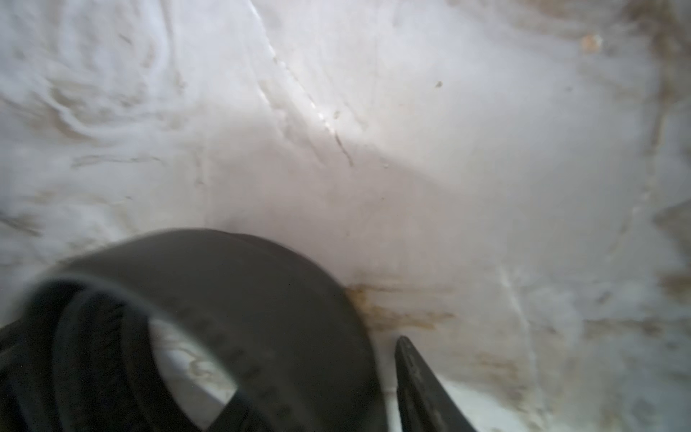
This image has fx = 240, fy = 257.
(1) Q: distance between the surface at x=625, y=361 and the surface at x=244, y=32?
Solution: 0.171 metres.
(2) If you stretched a string from the surface at x=222, y=105 straight to the surface at x=574, y=231, how long would it be?
Solution: 0.133 metres.
(3) Quick one: depth of the surface at x=574, y=231?
Solution: 0.077 metres.
(4) I need to know: is the surface at x=143, y=132 nearer the camera than the surface at x=522, y=289 is? Yes or no?
Solution: No.
(5) Which one's nearer, the surface at x=565, y=226 or the surface at x=222, y=105?
Solution: The surface at x=565, y=226.
(6) Report the depth value at the surface at x=244, y=32.
Solution: 0.091 metres.
